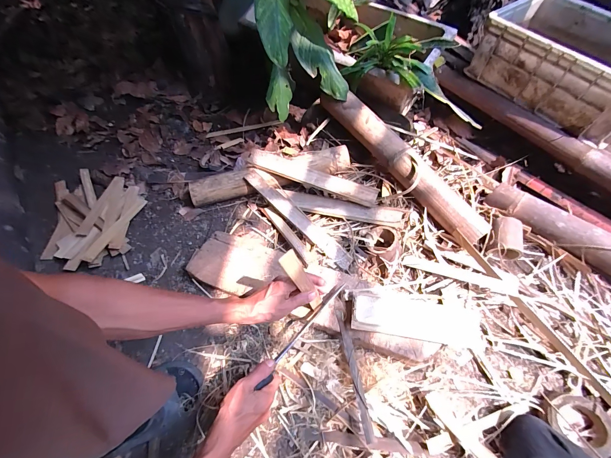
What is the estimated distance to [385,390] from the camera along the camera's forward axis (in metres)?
0.536

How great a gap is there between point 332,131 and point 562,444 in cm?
84.4

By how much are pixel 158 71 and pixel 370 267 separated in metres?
1.277

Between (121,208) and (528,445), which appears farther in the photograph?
(121,208)

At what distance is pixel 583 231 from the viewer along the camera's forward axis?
621 millimetres

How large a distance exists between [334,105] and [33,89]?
1.451 metres

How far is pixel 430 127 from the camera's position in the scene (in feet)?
3.084

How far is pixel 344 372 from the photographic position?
0.534 metres

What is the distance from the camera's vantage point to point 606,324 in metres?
0.572

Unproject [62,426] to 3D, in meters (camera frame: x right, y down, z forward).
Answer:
(-0.206, 0.168, 0.248)

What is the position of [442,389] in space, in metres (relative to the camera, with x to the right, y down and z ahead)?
(0.248, 0.291, 0.527)

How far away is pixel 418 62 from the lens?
2.497 ft

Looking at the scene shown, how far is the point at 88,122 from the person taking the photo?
43.68 inches

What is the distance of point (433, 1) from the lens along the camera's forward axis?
3.806ft

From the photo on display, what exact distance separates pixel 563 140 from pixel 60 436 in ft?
3.315

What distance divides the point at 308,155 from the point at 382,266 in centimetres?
35.9

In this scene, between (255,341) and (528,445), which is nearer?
(528,445)

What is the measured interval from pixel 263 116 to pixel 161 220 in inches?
19.70

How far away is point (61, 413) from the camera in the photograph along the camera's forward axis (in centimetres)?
24.0

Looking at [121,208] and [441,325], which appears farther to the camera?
[121,208]

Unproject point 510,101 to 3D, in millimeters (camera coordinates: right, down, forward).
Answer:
(518, -322, 736)

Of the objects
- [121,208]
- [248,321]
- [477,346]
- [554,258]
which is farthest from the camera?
[121,208]

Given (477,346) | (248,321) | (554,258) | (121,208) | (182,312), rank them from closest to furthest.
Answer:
1. (182,312)
2. (248,321)
3. (477,346)
4. (554,258)
5. (121,208)
